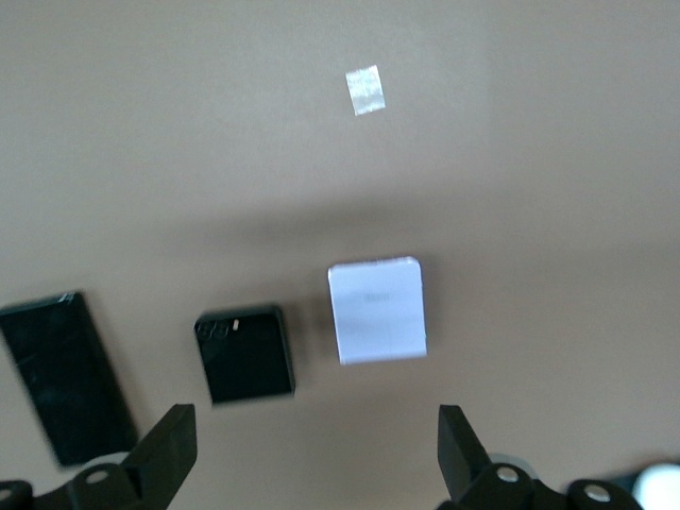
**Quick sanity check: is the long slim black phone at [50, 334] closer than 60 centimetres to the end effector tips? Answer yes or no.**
yes

